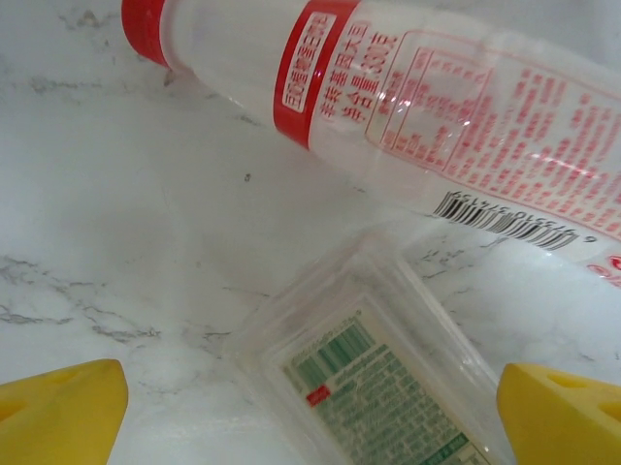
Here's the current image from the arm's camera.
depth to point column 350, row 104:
9.8 centimeters.
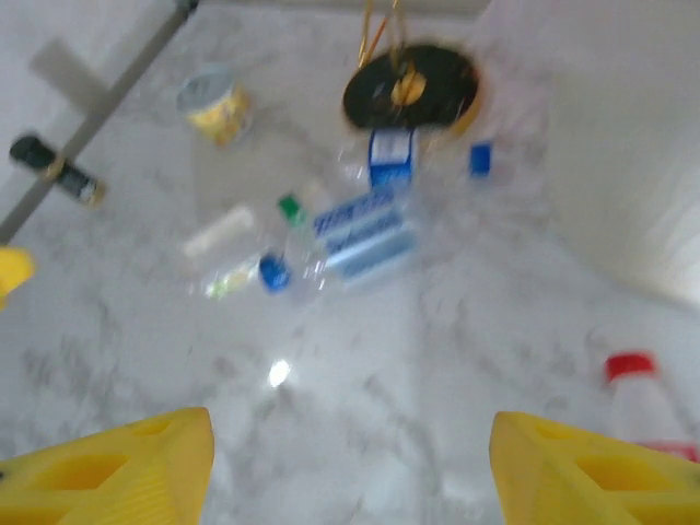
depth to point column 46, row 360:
47.6 centimeters.
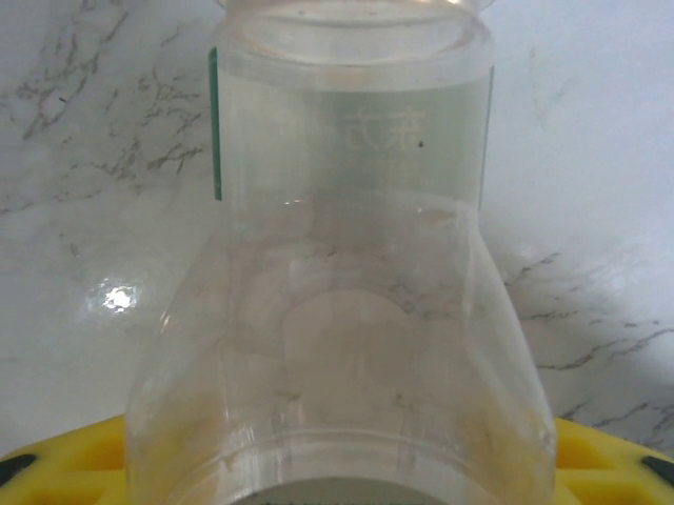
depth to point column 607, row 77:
9.0 centimeters.
